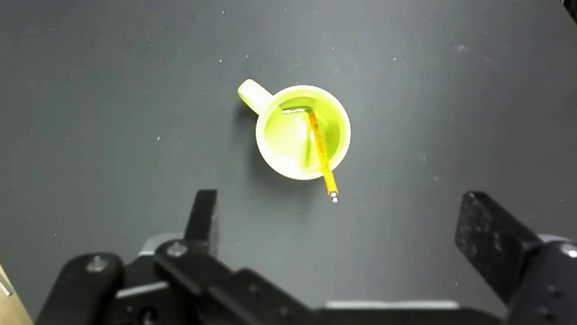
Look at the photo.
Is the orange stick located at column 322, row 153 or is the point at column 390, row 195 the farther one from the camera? the point at column 390, row 195
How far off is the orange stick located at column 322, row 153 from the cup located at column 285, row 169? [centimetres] approx. 3.9 centimetres
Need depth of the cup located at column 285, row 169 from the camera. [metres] approx. 0.411 metres
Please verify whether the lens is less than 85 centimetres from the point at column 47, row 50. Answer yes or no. yes
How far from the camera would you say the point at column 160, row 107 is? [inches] approx. 19.9 inches
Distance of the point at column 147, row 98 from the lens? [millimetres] approx. 504 millimetres
